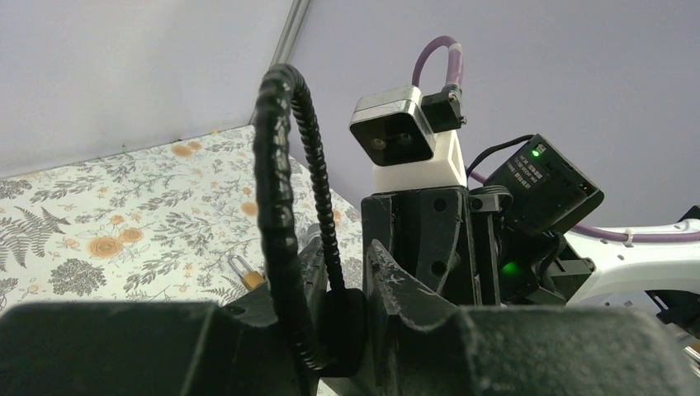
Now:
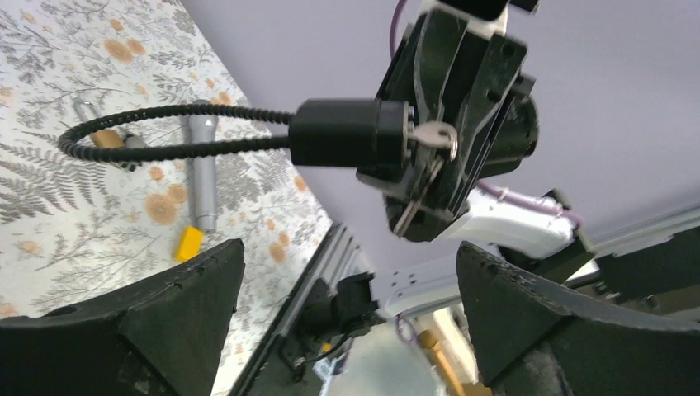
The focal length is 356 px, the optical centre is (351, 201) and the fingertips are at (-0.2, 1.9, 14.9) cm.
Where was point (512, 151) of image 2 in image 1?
[566, 202]
